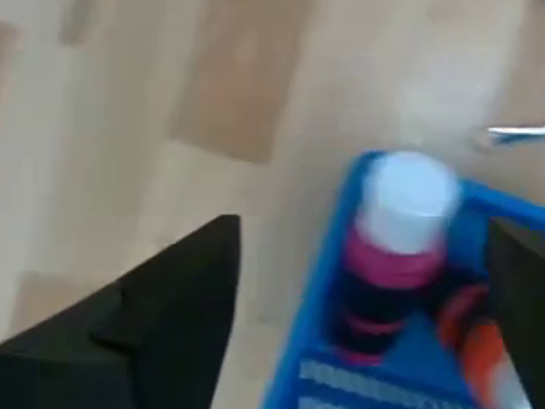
In the wrist camera image, which vertical direction is the blue rack at <411, 377> from the white-capped paint bottle at <395, 253>? Reply with down or up. -> Down.
Does 3 centimetres of forward motion overshoot the white-capped paint bottle at <395, 253>, in terms of where the gripper's fingertips end up? Reply YES or NO. -> NO.
From the camera's viewpoint, is the white-capped paint bottle at <395, 253> to the left of the gripper? Reply YES or NO. -> NO.
